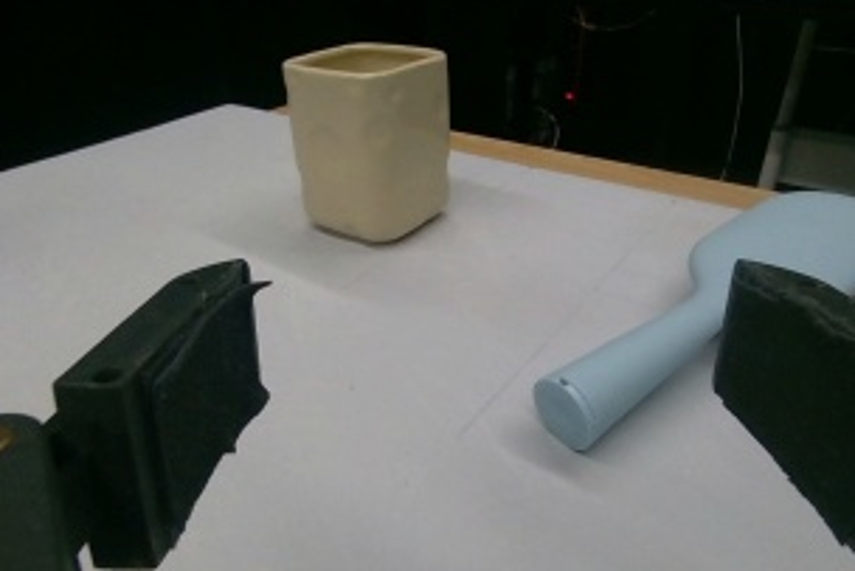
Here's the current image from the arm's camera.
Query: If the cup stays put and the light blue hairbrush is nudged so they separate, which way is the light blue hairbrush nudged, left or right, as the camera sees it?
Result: right
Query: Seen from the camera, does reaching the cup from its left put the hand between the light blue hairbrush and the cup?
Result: no
